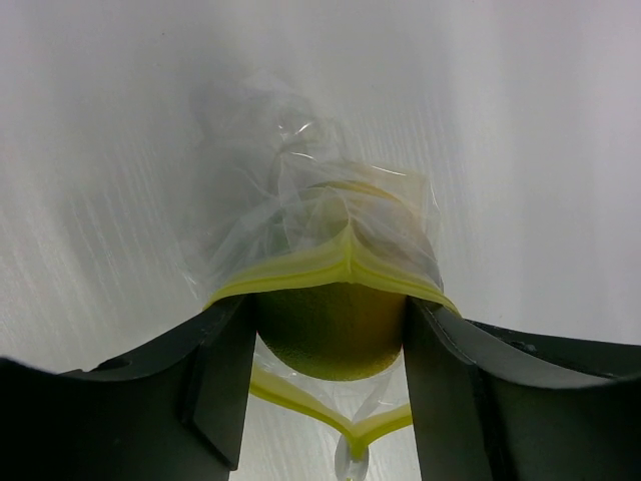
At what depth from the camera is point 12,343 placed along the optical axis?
0.14m

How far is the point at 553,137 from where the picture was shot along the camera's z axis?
241mm

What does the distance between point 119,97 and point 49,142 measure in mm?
28

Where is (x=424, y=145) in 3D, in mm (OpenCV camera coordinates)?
(50, -49, 199)

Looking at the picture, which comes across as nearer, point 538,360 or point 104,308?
point 538,360

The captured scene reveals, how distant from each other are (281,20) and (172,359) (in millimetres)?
140

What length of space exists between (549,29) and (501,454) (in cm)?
24.6

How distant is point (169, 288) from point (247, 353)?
5.3cm

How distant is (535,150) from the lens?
9.29 inches

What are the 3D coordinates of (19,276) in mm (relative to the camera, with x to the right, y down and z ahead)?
(-106, 12, 134)

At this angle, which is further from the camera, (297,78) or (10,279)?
(297,78)

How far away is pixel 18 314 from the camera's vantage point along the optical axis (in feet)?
0.45

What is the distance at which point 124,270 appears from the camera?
0.487 feet

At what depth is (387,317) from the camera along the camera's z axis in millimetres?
123

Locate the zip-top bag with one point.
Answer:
[291,191]

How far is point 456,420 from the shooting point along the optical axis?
0.08 metres

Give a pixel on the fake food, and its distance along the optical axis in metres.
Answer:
[331,336], 0.120 metres

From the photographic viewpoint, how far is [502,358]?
76 millimetres

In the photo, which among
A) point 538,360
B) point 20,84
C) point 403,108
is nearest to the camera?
point 538,360
